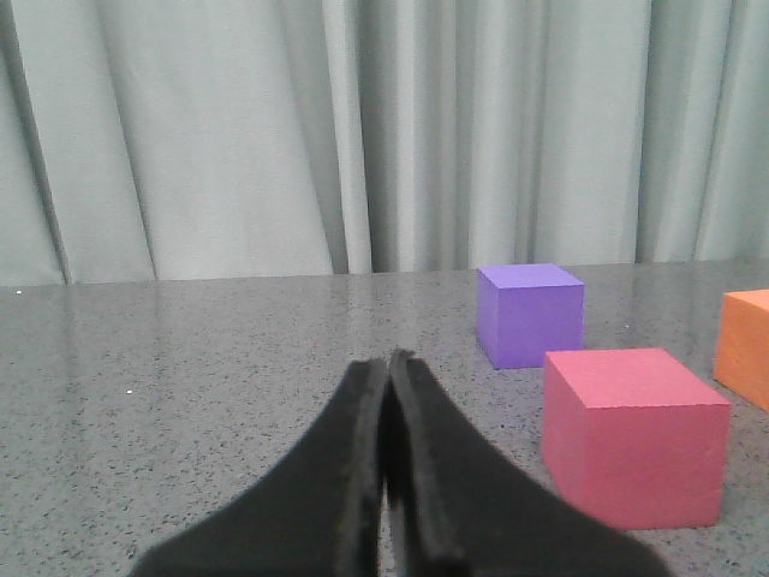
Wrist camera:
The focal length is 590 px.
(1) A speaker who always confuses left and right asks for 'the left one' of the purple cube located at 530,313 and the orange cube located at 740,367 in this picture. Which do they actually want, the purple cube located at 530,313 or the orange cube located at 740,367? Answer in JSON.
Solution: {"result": "the orange cube"}
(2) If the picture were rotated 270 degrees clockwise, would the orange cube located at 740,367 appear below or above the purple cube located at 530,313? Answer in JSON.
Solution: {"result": "above"}
